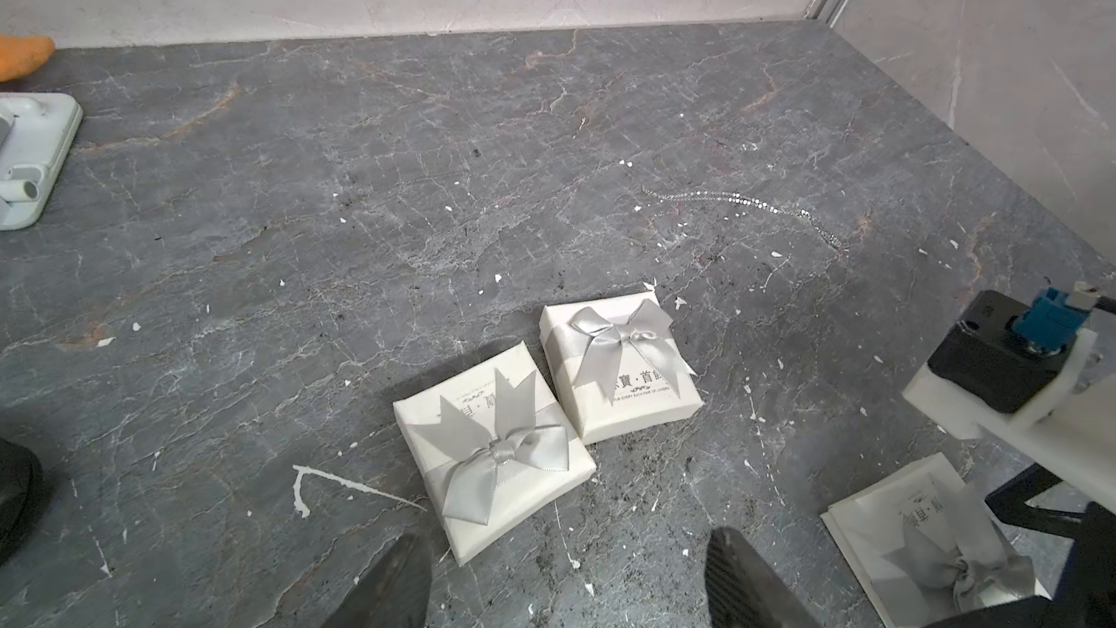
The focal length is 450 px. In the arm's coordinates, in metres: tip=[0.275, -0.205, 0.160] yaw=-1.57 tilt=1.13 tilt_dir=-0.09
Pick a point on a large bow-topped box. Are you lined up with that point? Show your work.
Large bow-topped box: pixel (499, 454)
Going straight down, the gripper lands at: (512, 625)
Error right in the picture ≈ -0.014 m
Error up in the picture ≈ 0.059 m
Picture right, in the arm's axes = (cos(yaw), sin(yaw)) = (cos(-1.57), sin(-1.57)) = (0.001, -1.000)
Picture up, in the arm's axes = (-sin(yaw), cos(yaw)) = (1.000, 0.001)
Move = error right · picture right + error up · picture up = -0.014 · (0.001, -1.000) + 0.059 · (1.000, 0.001) = (0.059, 0.014) m
Target = tip + move = (0.275, -0.205) + (0.059, 0.014) = (0.334, -0.191) m
Length of the move = √(0.059² + 0.014²) = 0.061 m
Lined up (within 0.02 m)? 0.061 ≥ 0.02, so no
